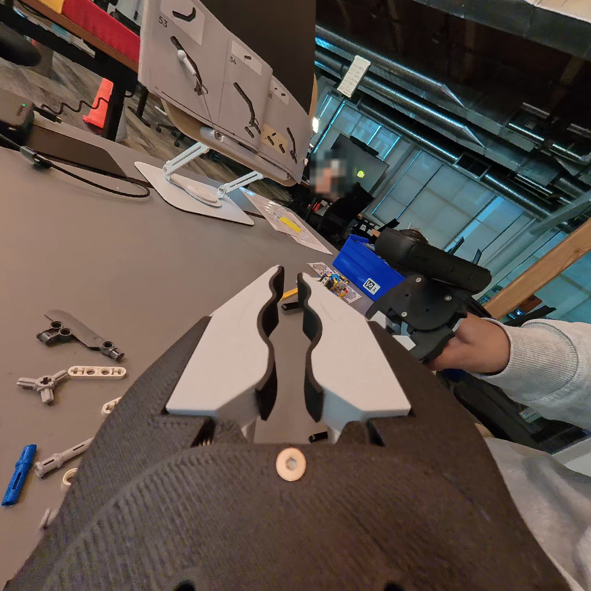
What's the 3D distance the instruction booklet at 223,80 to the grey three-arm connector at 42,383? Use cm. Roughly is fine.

That's roughly 42 cm.

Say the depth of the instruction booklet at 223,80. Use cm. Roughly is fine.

It's 36 cm away.

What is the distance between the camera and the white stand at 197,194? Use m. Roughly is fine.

It's about 0.52 m away.

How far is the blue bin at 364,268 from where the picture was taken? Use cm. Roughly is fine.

It's 70 cm away.

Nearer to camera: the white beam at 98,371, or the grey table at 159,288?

The closer one is the white beam.

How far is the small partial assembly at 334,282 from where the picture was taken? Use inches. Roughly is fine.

I'd estimate 18 in.

